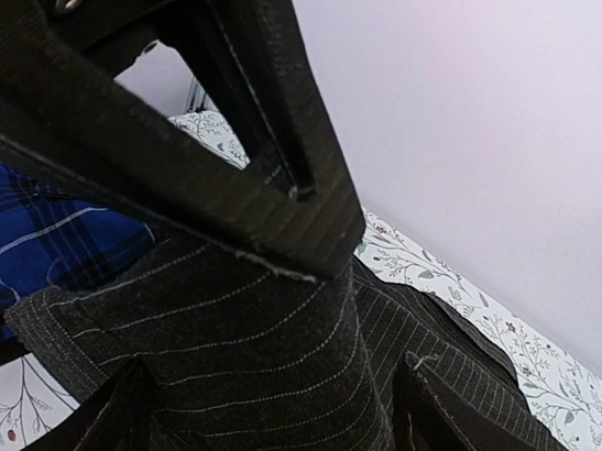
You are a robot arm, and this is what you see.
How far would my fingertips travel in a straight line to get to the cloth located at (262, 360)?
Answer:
The distance separating the cloth located at (262, 360) from the fingertips is 34 mm.
